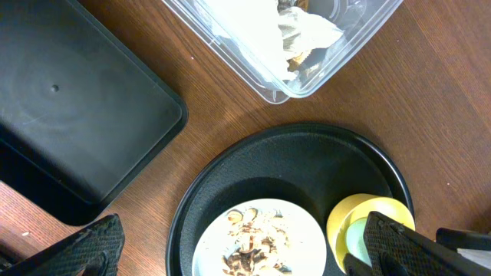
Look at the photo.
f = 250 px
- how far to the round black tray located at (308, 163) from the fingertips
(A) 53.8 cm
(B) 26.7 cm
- B
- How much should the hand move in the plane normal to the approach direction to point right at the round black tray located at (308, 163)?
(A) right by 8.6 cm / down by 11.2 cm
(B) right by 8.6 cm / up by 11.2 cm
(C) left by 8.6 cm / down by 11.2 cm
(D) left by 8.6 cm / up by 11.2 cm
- A
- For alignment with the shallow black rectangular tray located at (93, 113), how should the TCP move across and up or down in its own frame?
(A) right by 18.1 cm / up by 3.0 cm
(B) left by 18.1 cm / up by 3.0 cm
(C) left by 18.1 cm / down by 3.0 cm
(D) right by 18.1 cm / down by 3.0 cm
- C
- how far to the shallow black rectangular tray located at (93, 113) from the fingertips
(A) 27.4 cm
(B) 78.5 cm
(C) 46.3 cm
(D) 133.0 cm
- A
